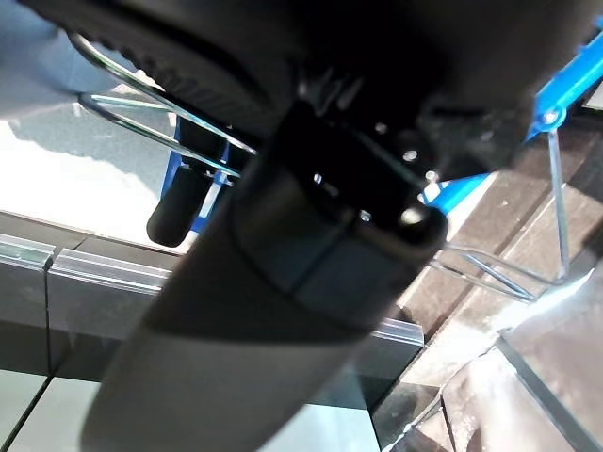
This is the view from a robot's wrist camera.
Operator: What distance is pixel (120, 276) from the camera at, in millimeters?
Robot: 530 millimeters
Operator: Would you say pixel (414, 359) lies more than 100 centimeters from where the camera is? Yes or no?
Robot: No
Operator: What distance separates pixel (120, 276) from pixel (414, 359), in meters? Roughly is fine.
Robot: 0.71 meters
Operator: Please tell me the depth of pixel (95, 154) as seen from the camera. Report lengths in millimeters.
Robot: 548 millimeters
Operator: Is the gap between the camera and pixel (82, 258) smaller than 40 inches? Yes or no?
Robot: Yes
